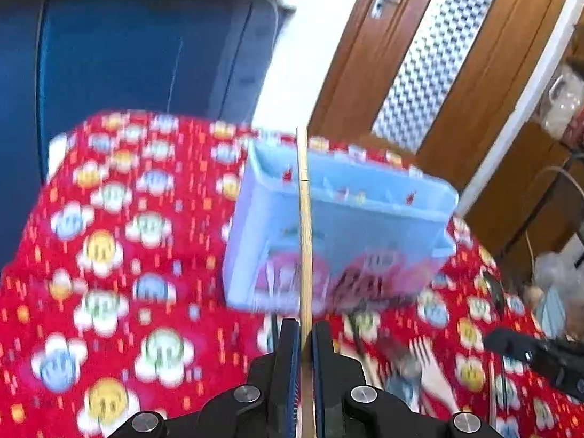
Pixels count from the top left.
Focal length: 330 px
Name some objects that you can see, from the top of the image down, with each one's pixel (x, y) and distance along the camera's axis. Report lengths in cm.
light blue plastic box: [380, 237]; 22.5 cm
white fork: [434, 382]; 24.2 cm

